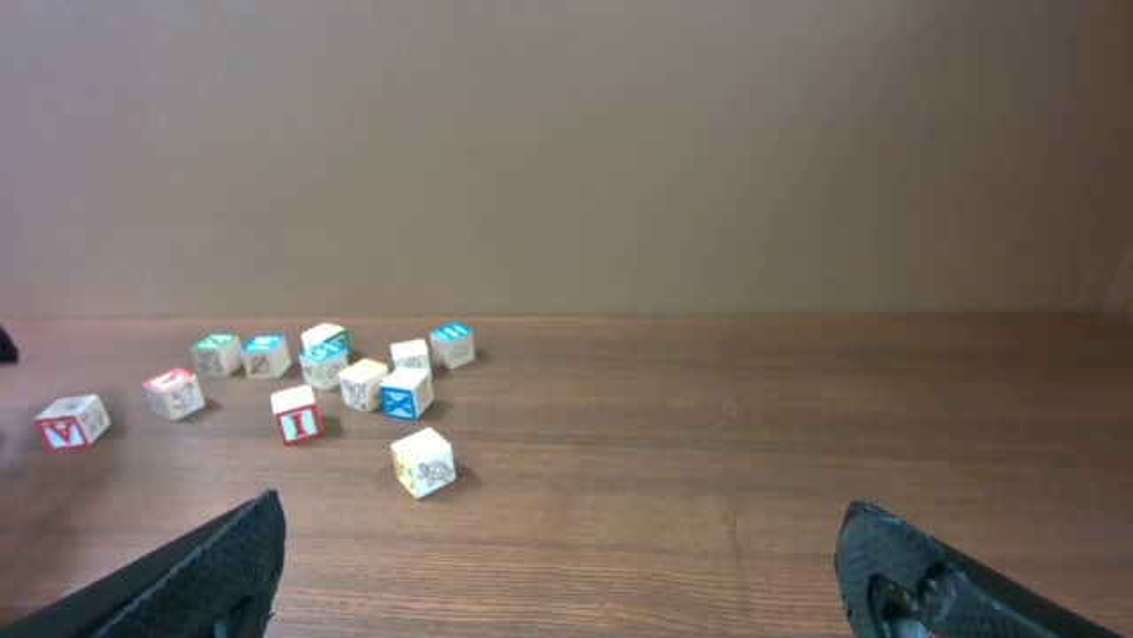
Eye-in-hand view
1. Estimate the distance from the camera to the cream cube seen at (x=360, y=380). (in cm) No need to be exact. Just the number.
47
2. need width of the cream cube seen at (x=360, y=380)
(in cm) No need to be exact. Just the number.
4
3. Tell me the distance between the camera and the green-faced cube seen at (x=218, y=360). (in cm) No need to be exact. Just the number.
53
